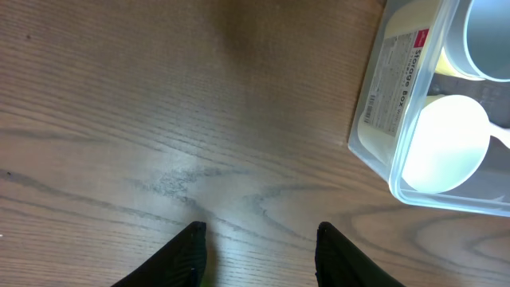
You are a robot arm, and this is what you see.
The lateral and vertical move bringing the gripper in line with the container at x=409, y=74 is 111 mm right and 37 mm up.
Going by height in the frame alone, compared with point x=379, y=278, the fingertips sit higher.
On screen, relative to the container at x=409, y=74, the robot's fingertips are lower.
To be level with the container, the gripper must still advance 119 mm.
